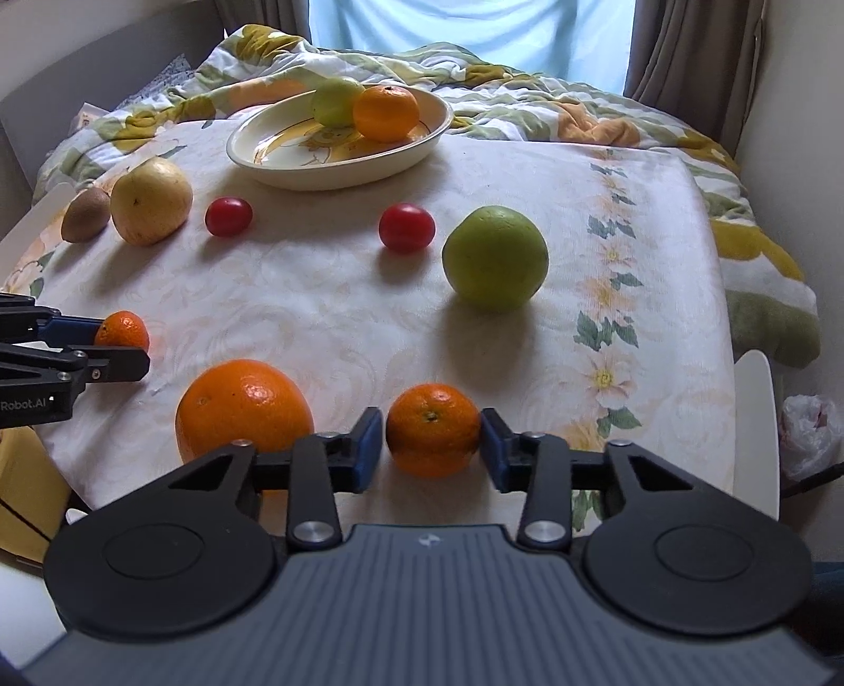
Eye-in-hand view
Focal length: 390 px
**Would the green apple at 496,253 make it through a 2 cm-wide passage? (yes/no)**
no

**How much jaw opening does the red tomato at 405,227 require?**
3.2 cm

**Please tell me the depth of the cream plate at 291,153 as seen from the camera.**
30.7 cm

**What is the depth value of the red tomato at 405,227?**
21.5 cm

